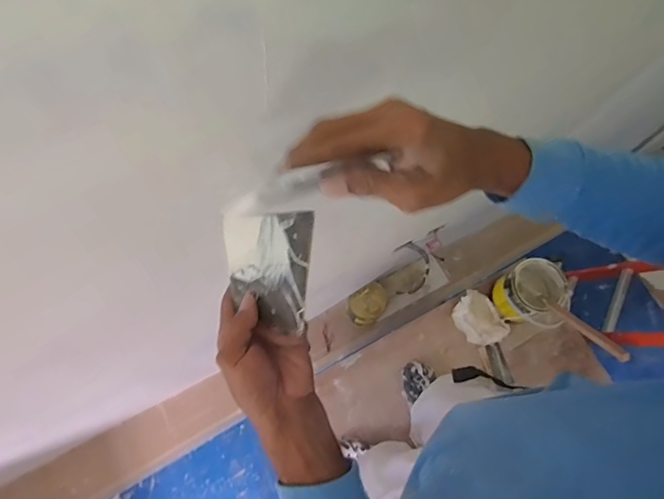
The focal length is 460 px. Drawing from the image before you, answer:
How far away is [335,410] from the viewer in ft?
4.898

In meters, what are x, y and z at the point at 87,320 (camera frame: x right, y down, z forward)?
(-1.021, 0.296, 1.943)

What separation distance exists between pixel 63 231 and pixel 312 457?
189.9cm

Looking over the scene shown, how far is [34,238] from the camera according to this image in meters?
1.842

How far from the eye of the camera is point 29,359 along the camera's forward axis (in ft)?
5.772

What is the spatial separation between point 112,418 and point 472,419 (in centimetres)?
192.4

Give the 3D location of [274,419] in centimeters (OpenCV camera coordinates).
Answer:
(-4.9, 14.4, 39.5)

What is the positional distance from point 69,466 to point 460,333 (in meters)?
1.841

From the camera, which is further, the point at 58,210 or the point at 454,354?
the point at 58,210

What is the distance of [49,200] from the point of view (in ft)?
6.198

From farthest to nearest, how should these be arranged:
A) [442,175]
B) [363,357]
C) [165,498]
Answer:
[165,498] > [363,357] > [442,175]

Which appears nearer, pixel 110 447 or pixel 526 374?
pixel 526 374

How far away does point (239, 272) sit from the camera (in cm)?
44.4

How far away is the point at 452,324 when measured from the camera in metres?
1.620

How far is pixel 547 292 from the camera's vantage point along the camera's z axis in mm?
1537

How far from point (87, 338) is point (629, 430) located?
2057mm

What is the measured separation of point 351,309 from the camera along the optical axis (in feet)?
7.179

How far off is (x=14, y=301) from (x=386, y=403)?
1.440 m

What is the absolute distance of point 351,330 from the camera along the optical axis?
7.803 feet

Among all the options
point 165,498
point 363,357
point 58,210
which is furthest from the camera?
point 165,498

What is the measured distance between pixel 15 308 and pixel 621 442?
2026mm

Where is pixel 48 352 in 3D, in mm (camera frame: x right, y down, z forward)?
(-1109, 404, 1816)

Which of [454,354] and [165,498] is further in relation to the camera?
[165,498]
